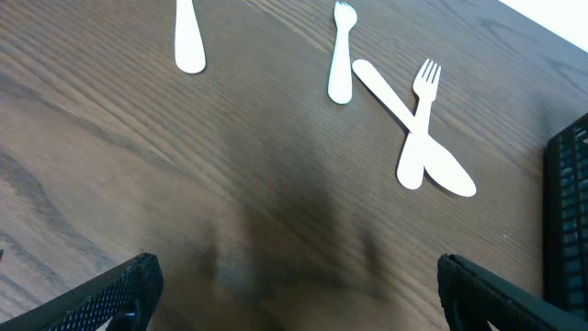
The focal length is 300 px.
1. Should a person facing the camera turn right to look at the long white handle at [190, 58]?
A. yes B. no
A
2. Would the long white handle have to move leftward in the picture to reach its centre?
A. yes B. no
B
